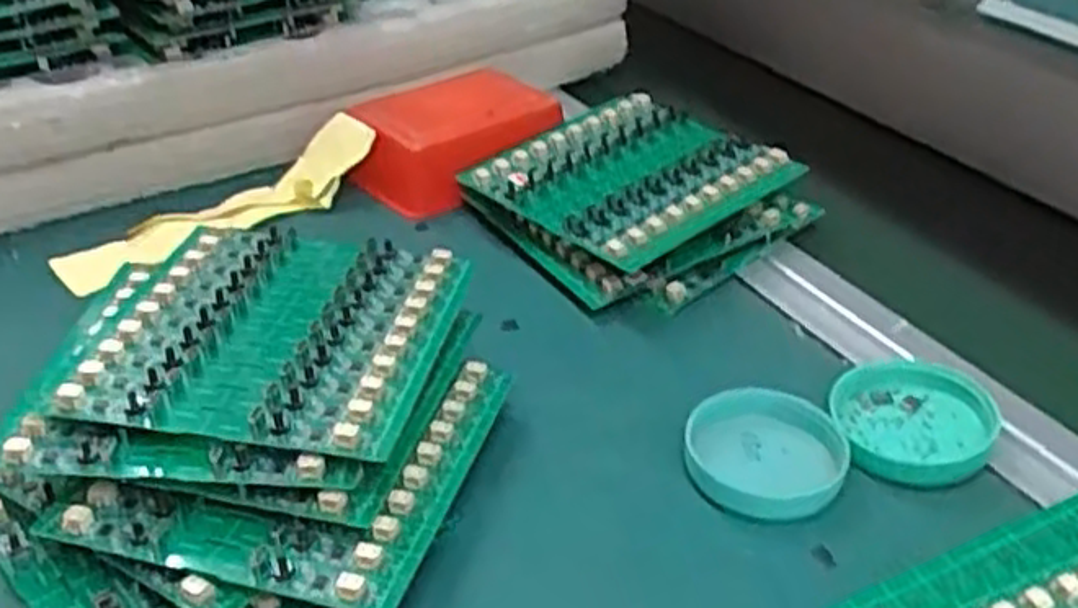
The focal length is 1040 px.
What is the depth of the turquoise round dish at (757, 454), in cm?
42.4
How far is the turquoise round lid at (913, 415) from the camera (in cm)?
44.1
